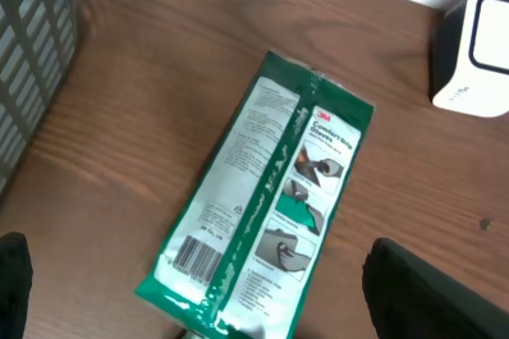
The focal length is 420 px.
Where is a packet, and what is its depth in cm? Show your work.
Location: (262, 209)
Endpoints: (204, 173), (324, 240)
Span in the image = sqrt((324 - 204)^2 + (240 - 173)^2) = 137 px
Physical span ≈ 13.2 cm
Distance from the camera = focal length * physical span / span in the image = 420 * 13.2 / 137 = 40.5 cm
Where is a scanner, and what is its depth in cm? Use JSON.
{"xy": [486, 53], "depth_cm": 44.1}
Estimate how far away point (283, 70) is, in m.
0.48
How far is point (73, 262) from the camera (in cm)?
38.3
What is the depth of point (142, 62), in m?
0.47
